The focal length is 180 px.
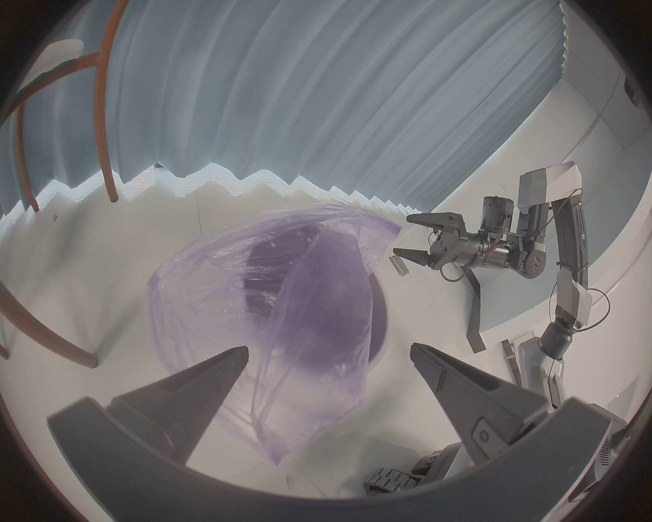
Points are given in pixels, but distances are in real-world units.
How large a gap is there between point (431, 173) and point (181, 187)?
4.914 feet

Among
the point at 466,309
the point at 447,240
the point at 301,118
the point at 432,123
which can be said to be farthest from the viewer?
the point at 466,309

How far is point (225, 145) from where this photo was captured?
1.509 feet

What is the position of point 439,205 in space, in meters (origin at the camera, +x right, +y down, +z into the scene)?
(1.306, -0.649, 1.749)

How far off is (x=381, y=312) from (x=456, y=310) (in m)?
0.792

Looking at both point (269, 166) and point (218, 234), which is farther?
point (269, 166)

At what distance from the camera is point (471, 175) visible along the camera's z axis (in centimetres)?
141.1

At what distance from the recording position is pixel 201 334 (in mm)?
273

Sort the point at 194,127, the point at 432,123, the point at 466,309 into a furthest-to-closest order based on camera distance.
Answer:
the point at 466,309 > the point at 432,123 > the point at 194,127

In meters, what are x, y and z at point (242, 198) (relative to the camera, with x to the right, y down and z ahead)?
(-0.279, -0.212, 0.542)

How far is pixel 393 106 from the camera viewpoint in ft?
1.803

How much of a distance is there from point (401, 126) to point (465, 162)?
1.018 m

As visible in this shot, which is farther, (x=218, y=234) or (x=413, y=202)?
(x=413, y=202)

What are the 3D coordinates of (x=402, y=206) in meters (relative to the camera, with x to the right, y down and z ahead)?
(0.658, -0.475, 1.394)

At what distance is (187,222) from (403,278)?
89.6cm

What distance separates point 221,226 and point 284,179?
0.353 m

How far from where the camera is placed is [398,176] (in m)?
1.004

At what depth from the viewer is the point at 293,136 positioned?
55.2 cm

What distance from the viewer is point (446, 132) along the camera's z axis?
779mm

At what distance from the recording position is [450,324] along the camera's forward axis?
85.4 centimetres

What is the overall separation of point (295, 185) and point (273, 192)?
0.157 m

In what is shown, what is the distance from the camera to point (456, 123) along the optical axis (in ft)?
2.386

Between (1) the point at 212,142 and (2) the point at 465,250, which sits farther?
(1) the point at 212,142
